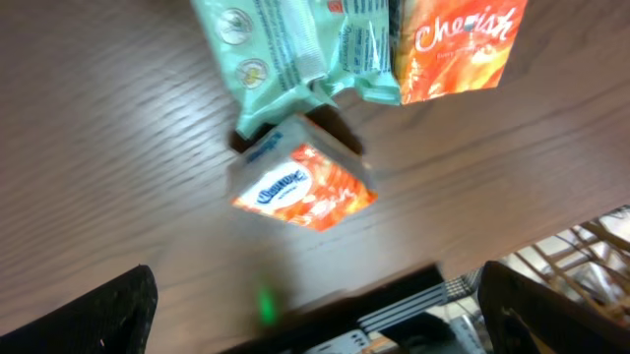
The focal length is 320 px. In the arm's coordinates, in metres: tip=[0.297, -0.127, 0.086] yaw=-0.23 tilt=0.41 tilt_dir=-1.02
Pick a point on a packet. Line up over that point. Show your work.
Packet: at (302, 185)
Spot straight below the gripper: (267, 152)
Gap right in the picture: about 0.014 m
Gap up in the picture: about -0.017 m
Picture right, in the arm's axes = (cos(yaw), sin(yaw)) = (cos(-0.23), sin(-0.23)) = (0.974, -0.228)
Picture up, in the arm's axes = (-sin(yaw), cos(yaw)) = (0.228, 0.974)
Move = gap right * picture right + gap up * picture up = 0.014 * (0.974, -0.228) + (-0.017) * (0.228, 0.974) = (0.010, -0.020) m
New position = tip + move = (0.297, -0.127) + (0.010, -0.020) = (0.307, -0.147) m
Distance to move = sqrt(0.010^2 + (-0.020)^2) = 0.022 m
Lined up already (within 0.02 m)? 0.022 >= 0.02, so no
